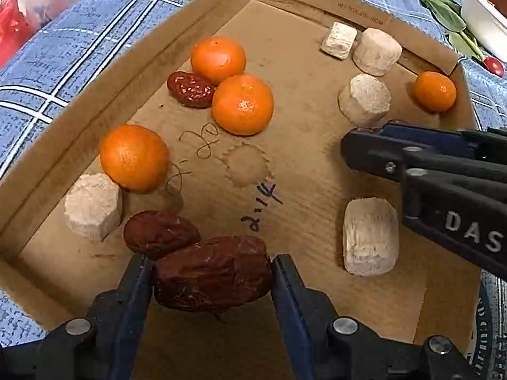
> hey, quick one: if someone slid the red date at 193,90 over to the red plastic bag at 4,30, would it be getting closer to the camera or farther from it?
Farther
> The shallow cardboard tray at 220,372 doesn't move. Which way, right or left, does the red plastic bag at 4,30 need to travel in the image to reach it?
Right
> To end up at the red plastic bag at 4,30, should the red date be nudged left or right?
Left
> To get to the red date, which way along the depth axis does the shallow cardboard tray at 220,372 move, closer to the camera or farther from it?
Farther
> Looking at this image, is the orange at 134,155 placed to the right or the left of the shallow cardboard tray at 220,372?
Left
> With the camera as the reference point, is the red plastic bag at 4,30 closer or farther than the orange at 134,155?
Farther
